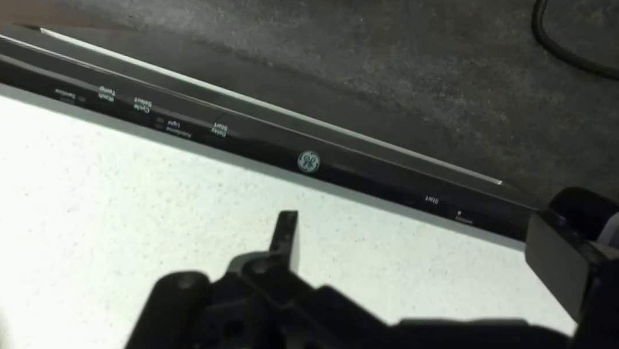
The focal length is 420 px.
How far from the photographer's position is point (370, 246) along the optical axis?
1.161 ft

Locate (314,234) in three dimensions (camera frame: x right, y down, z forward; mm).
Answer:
(4, 49, 348)

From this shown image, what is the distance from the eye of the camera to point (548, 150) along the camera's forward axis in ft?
4.127

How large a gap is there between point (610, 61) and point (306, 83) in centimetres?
86.8

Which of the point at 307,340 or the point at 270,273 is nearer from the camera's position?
the point at 307,340

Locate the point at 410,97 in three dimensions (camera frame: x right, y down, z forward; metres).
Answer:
(0.291, -0.221, 1.206)

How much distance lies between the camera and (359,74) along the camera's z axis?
1.186 meters

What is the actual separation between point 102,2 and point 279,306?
1249 millimetres

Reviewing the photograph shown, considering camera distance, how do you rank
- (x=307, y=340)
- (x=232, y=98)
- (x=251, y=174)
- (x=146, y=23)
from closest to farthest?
(x=307, y=340)
(x=251, y=174)
(x=232, y=98)
(x=146, y=23)

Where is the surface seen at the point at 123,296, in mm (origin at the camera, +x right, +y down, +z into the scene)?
(-155, 102, 362)

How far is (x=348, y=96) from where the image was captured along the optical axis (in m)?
1.202

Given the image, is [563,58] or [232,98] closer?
[232,98]

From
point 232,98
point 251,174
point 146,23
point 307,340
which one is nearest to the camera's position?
point 307,340

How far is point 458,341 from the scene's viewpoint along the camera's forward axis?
0.293 feet

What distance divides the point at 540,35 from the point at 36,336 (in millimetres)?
1279

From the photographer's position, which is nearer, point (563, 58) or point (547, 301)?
point (547, 301)

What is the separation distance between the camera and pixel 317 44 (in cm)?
116.2

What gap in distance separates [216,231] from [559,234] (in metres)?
0.263

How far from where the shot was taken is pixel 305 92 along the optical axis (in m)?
1.142

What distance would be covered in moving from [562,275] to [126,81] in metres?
0.354

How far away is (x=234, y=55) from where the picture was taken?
1166 mm

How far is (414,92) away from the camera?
1202 millimetres

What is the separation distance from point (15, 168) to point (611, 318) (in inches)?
14.51
